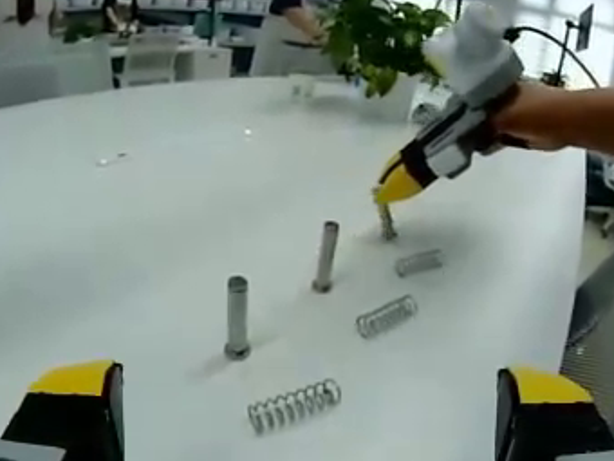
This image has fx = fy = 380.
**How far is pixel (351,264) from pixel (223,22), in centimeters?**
465.4 centimeters

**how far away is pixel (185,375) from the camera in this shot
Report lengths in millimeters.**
214 millimeters

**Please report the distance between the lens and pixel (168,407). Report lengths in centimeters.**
19.1 centimeters

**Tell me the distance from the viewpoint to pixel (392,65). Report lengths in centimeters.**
82.1 centimeters

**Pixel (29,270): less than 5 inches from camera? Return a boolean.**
false

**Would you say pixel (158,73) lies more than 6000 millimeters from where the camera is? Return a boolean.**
false

